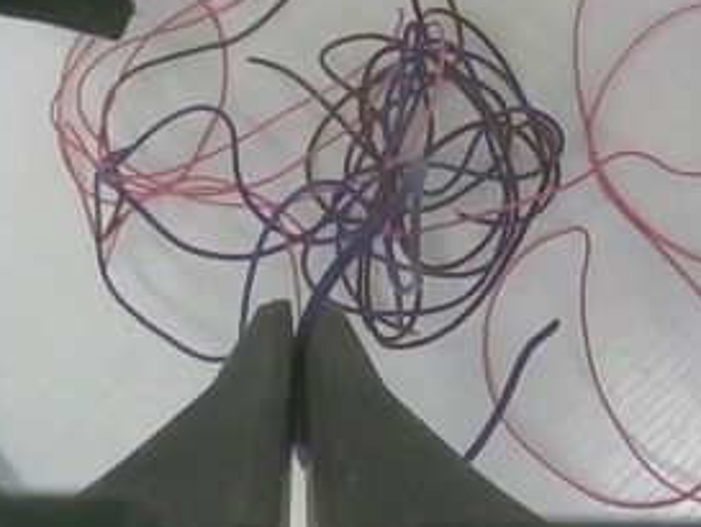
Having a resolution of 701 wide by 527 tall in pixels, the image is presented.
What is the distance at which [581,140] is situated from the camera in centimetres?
32.3

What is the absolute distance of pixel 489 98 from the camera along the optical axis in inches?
12.98

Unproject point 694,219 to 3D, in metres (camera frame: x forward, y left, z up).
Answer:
(0.315, -0.106, 0.014)

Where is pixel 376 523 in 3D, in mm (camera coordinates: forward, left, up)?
(74, -2, -19)

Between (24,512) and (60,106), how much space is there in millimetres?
346

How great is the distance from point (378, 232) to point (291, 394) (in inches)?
8.90

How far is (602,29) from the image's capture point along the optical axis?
324 mm

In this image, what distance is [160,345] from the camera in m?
0.35

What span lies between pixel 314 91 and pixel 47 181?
103mm

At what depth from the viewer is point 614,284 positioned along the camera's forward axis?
319 mm

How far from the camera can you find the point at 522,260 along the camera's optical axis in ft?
1.06

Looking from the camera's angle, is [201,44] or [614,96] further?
[201,44]

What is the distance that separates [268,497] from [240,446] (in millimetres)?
12

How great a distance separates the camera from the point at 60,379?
1.156 feet

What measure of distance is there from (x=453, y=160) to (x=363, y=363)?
21.8 cm

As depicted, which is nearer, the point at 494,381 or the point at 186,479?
the point at 186,479

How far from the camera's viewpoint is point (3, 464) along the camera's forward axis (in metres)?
0.35

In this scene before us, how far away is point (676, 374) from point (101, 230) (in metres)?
0.20

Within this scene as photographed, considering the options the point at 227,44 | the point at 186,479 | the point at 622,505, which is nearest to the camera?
the point at 186,479

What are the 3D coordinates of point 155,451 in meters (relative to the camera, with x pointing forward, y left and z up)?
(0.091, 0.018, -0.017)

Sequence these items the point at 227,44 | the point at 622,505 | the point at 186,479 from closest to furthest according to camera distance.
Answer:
the point at 186,479 < the point at 622,505 < the point at 227,44

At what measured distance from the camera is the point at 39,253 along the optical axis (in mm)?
357

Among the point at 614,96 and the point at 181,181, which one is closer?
the point at 614,96
